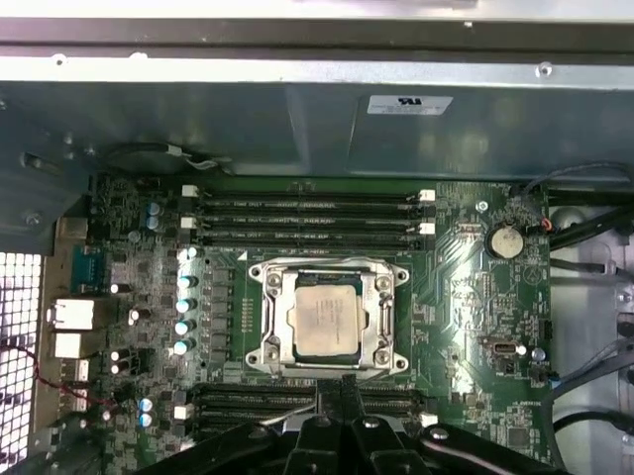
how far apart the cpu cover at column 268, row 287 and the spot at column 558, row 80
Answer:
7.3 inches
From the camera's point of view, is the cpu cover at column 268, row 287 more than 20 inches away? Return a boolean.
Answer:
false
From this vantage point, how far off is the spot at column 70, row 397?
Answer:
9.3 inches
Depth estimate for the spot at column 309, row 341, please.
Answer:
9.5 inches
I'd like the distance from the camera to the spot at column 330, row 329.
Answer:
9.5 inches
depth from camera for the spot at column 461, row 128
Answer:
6.7 inches
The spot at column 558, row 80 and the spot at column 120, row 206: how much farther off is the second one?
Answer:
6.0 inches
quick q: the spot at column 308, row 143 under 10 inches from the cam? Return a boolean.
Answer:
true
